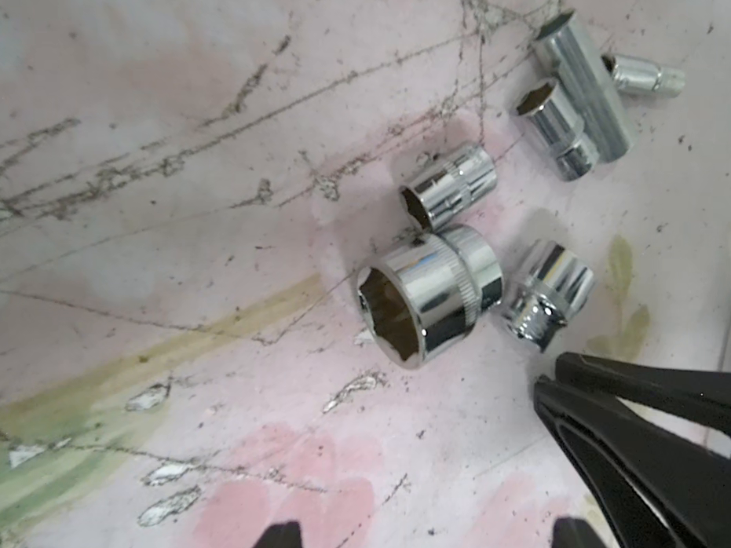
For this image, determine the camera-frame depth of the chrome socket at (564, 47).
16.4cm, roughly.
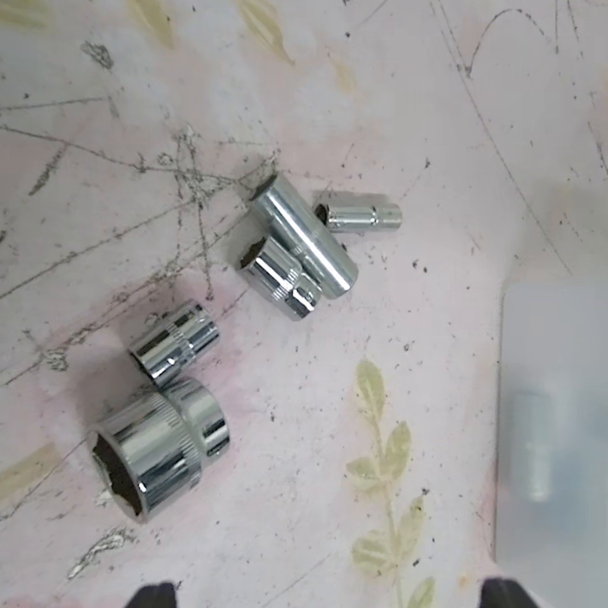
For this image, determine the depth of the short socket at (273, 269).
20.0cm, roughly.
